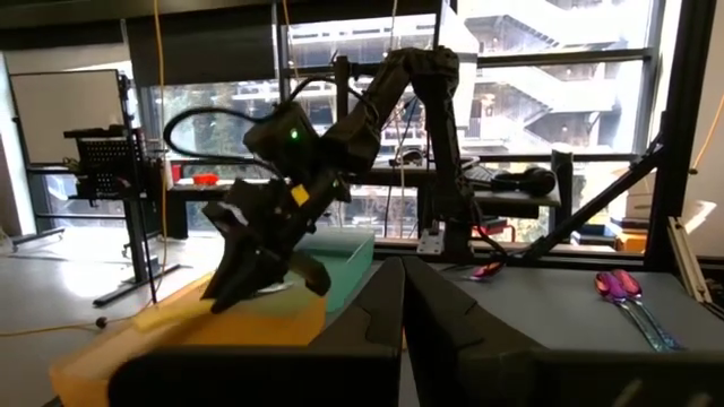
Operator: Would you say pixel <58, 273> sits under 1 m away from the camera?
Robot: No
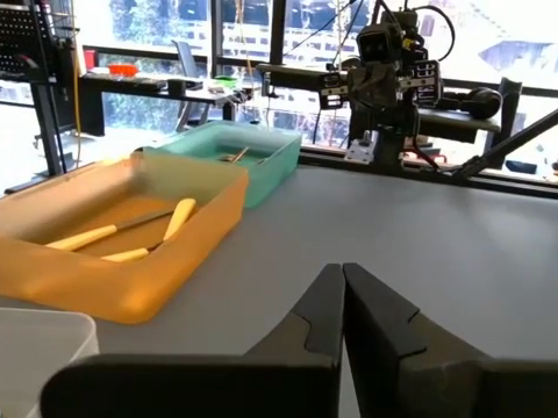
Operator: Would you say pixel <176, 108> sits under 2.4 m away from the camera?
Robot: No
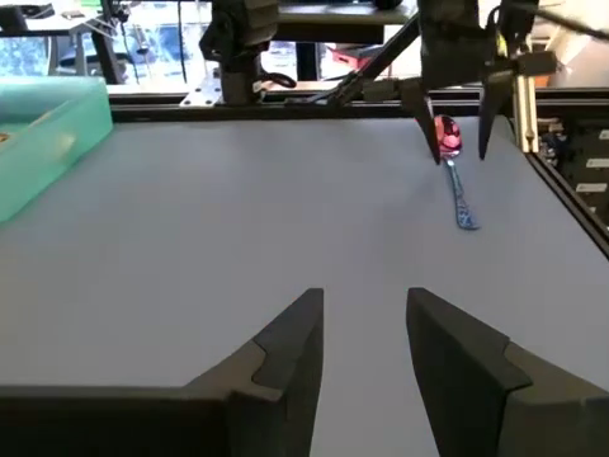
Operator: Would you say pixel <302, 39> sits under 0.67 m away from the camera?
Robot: No
